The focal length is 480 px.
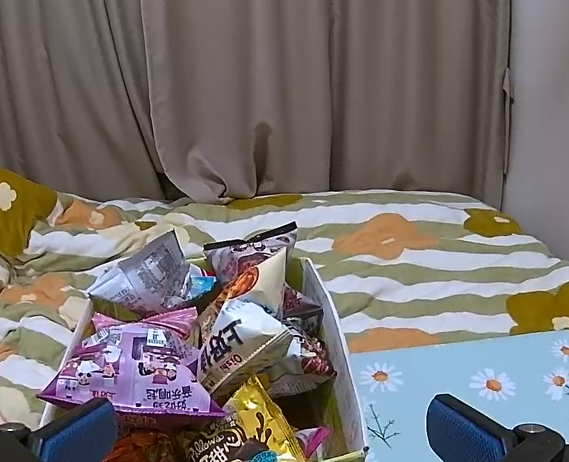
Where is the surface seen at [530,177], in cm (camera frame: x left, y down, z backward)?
(-84.3, -20.2, -150.2)

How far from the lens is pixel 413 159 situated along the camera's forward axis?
166.0 cm

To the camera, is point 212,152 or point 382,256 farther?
point 212,152

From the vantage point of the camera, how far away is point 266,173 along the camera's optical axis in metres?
1.62

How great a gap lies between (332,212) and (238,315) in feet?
3.40

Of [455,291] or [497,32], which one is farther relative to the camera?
[497,32]

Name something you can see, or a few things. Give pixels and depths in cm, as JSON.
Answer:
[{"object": "white bag", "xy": [245, 346], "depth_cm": 35.2}, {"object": "light blue daisy-print tabletop", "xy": [507, 398], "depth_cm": 50.8}, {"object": "green-striped flower quilt", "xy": [410, 242], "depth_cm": 124.7}, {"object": "purple bag", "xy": [135, 376], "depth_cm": 32.5}, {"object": "gold packet", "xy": [264, 421], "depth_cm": 33.8}]

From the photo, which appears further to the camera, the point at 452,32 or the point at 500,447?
the point at 452,32

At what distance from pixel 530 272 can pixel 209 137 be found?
3.414 ft

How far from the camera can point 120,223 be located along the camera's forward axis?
1.33 m

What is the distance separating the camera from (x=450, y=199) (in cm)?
155.4

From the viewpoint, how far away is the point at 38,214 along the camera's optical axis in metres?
1.21

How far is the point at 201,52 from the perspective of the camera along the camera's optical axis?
4.611 ft

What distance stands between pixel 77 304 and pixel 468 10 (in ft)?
4.91

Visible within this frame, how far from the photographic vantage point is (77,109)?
1.47m

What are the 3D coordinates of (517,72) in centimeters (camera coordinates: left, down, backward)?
(-81.0, -57.3, -148.7)

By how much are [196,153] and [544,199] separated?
3.789 feet

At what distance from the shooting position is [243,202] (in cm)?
151.8
